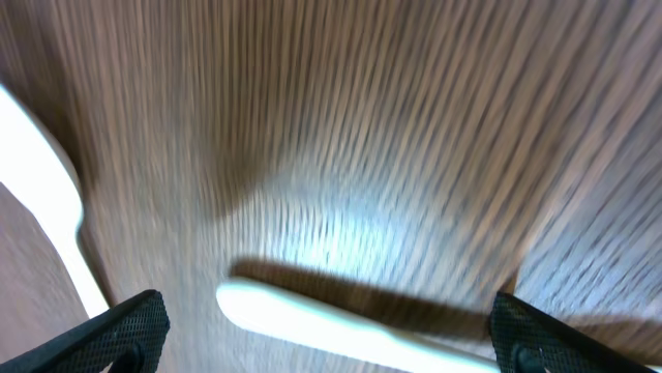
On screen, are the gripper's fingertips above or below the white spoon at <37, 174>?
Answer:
In the camera image, the gripper's fingertips are below the white spoon at <37, 174>.
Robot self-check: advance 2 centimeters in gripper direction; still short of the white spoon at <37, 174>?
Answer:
yes
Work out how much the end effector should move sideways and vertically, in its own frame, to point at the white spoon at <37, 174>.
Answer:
Move the gripper 0.103 meters left and 0.026 meters up.
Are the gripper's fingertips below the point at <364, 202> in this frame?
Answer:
Yes.
